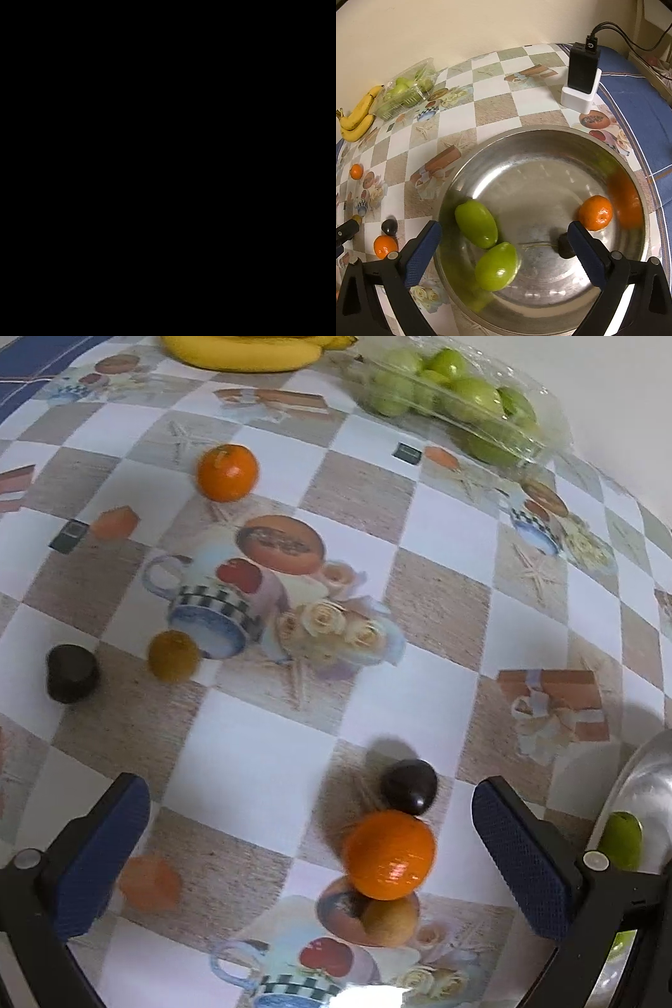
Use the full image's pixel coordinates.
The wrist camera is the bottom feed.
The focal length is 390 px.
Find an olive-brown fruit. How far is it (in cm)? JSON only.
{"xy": [173, 655], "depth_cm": 16.8}
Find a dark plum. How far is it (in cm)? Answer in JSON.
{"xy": [409, 785], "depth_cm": 16.3}
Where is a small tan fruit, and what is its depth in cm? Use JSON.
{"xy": [390, 920], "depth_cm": 13.9}
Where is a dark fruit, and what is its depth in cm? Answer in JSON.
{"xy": [72, 672], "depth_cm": 15.8}
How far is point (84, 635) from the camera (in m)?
0.19
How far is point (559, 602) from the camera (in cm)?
23.4
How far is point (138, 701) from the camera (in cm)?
17.9
